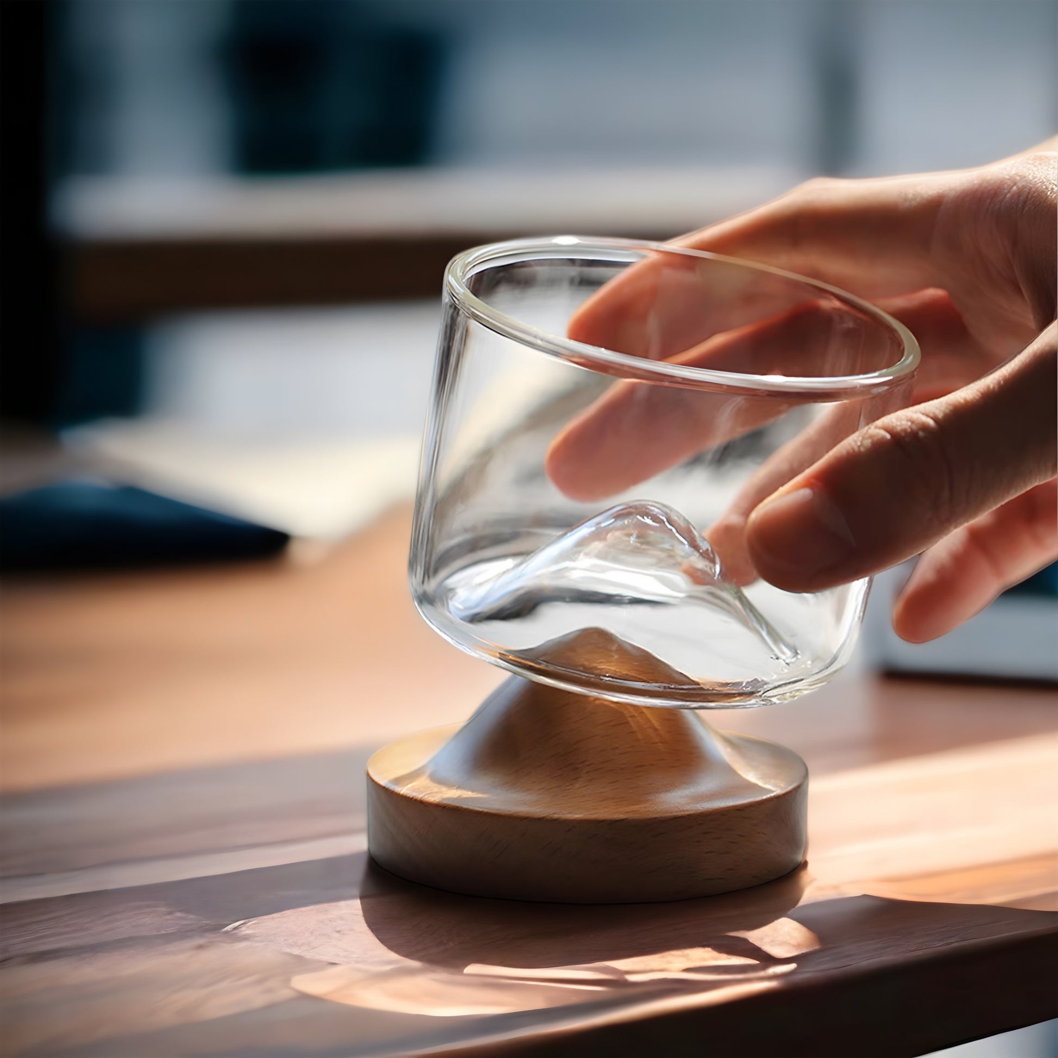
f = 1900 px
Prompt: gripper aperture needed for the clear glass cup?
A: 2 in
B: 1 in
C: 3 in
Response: C

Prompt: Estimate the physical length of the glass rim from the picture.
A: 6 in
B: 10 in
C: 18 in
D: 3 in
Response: D

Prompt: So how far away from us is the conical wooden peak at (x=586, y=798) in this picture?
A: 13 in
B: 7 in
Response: A

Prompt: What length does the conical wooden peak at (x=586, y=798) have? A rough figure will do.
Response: 3 in

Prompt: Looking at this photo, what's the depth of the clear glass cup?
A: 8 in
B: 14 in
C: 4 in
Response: B

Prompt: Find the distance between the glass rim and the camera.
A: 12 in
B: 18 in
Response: A

